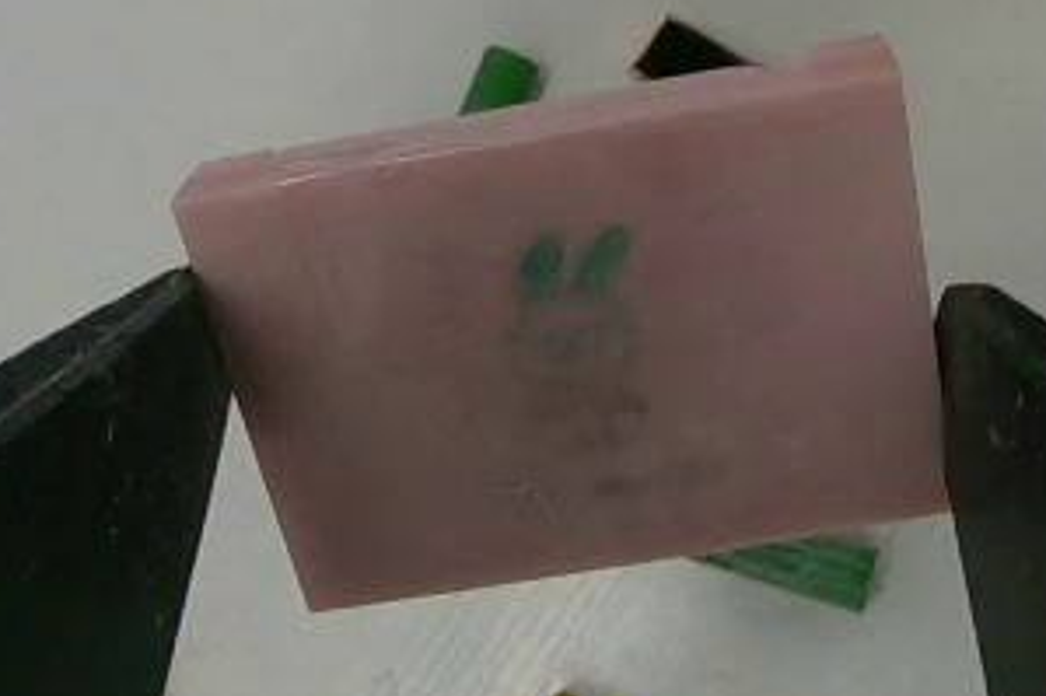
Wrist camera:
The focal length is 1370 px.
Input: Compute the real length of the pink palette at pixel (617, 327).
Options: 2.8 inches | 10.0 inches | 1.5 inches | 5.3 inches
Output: 2.8 inches
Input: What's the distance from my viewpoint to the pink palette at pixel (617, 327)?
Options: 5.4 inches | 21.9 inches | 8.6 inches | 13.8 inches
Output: 5.4 inches
